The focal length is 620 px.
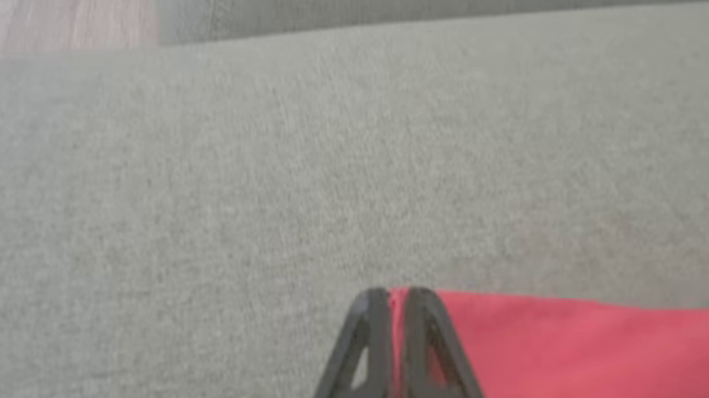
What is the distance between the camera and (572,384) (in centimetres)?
13.7

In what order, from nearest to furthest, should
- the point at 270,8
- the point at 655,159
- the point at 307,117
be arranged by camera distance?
the point at 655,159 < the point at 307,117 < the point at 270,8

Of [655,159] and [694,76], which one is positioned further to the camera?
[694,76]

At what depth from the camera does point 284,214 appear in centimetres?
19.3

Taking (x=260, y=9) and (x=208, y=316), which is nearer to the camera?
(x=208, y=316)

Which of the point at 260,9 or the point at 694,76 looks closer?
the point at 694,76

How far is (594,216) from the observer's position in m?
0.19

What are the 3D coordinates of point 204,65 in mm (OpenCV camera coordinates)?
(-61, -55, 265)

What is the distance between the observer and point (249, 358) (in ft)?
0.52

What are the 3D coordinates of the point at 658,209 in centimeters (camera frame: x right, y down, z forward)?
(9.6, 0.3, 19.1)

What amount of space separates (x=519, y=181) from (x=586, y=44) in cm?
10.5

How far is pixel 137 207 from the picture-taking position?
0.20 m

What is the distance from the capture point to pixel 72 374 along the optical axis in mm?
156

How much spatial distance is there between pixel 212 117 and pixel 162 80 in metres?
0.04

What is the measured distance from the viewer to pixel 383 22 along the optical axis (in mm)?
429

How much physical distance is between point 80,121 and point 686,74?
239 millimetres

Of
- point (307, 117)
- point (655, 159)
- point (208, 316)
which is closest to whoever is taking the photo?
point (208, 316)

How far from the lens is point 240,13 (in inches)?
16.84

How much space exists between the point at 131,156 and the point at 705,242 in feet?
0.62

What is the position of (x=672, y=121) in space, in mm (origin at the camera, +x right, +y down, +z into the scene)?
(118, -29, 225)

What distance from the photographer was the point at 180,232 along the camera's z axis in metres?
0.19

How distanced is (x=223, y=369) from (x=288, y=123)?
10.3 cm

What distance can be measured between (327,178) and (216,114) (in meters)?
0.06
